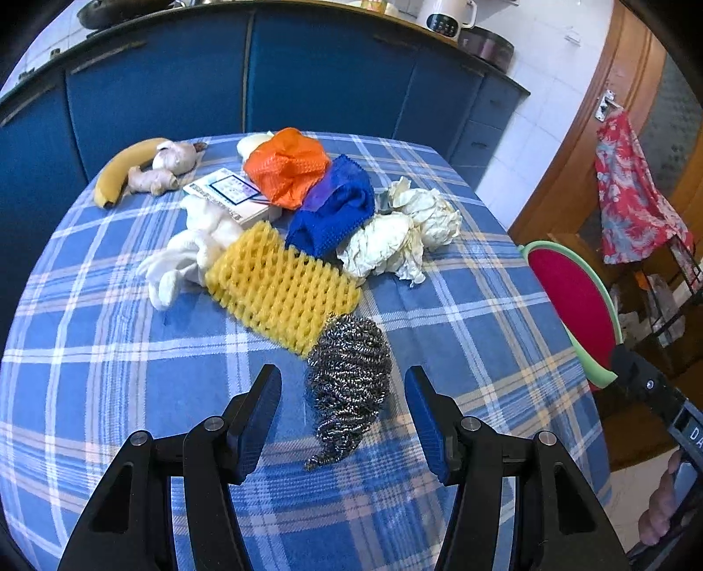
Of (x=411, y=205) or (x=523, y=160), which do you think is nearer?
(x=411, y=205)

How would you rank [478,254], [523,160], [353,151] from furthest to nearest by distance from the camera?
[523,160]
[353,151]
[478,254]

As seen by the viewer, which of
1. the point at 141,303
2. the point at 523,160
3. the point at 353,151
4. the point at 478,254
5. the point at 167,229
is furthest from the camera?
the point at 523,160

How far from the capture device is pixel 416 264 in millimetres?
191

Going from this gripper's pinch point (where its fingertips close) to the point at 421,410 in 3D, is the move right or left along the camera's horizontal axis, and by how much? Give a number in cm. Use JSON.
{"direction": "right", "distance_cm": 2.8}

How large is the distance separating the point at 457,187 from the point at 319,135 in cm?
21.1

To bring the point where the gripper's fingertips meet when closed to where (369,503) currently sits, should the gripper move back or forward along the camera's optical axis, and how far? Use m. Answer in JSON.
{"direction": "back", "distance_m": 0.018}

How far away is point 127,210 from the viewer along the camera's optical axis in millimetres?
202

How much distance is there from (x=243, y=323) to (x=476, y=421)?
0.435 feet

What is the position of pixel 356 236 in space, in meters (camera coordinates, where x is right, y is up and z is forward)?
(0.007, 0.042, 0.175)

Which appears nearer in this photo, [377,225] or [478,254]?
[377,225]

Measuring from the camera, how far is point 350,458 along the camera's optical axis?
0.414 feet

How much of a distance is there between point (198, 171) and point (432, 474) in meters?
0.353

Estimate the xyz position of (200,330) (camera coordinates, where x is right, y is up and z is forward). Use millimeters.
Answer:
(-91, -19, 152)

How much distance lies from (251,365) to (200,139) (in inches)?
13.90

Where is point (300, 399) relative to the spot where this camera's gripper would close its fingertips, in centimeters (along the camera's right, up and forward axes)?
(-2.4, -2.0, 1.0)

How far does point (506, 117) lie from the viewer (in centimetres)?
91.8

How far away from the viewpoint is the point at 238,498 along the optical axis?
0.334ft

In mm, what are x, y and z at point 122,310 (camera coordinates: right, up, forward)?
(-159, -7, 145)

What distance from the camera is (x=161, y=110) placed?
1.115 feet

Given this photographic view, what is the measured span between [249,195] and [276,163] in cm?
4.6

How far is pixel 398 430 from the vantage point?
13.9 cm

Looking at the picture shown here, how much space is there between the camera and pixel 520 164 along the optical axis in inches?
40.77

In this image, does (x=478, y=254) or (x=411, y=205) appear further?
(x=478, y=254)

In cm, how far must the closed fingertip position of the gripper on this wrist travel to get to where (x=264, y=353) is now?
5.2

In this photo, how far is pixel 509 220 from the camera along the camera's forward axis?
48.95 inches

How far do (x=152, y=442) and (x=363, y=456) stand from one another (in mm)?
104
